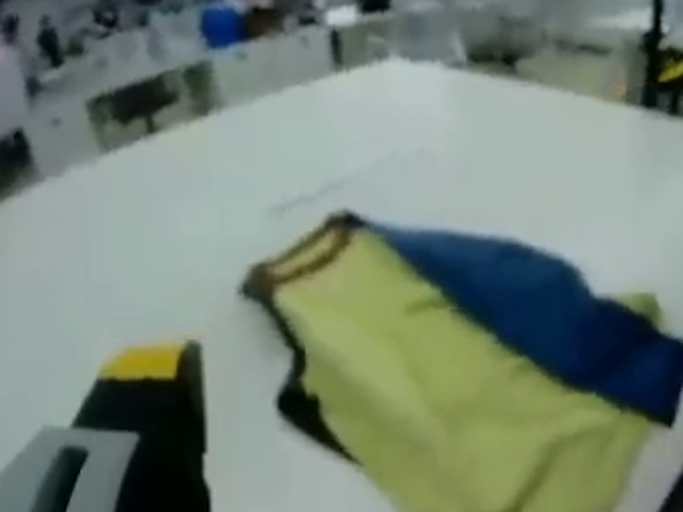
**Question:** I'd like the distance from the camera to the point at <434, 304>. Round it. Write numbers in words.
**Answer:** Sixteen inches

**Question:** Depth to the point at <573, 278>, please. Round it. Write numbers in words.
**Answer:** Fifteen inches

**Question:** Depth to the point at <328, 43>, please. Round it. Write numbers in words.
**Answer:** Ninety-six inches

